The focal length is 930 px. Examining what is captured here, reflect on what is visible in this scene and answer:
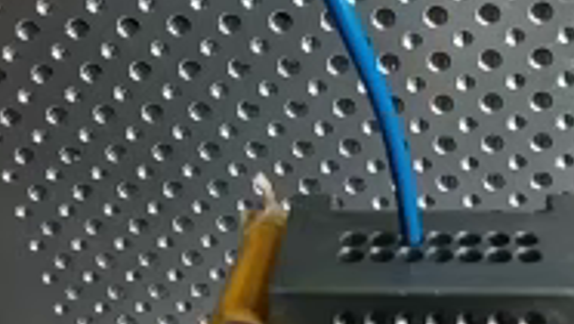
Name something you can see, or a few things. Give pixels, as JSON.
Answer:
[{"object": "black connector", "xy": [442, 251]}, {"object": "blue cable", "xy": [331, 1]}]

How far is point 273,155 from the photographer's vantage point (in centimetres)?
40.1

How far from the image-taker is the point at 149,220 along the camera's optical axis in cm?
43.4

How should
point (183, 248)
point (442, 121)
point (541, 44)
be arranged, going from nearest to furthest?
point (541, 44)
point (442, 121)
point (183, 248)

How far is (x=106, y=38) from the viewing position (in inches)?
14.94

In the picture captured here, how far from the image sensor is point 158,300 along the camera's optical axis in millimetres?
464

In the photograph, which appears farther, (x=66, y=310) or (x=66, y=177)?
(x=66, y=310)

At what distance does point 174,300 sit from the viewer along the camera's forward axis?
463 mm

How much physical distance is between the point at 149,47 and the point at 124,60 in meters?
0.012

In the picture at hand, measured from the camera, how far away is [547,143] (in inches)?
14.84

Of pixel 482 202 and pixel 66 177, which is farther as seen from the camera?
pixel 66 177

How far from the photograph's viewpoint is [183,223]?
1.430ft

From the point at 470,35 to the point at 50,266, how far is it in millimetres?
231

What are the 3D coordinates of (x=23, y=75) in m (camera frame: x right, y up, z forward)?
(-0.106, 0.036, 0.397)

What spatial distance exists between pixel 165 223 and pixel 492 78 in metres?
0.165

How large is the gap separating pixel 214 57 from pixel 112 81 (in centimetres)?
4.5

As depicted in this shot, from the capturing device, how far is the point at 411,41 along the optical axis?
361 mm

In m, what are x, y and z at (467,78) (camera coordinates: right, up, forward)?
(0.072, 0.033, 0.367)
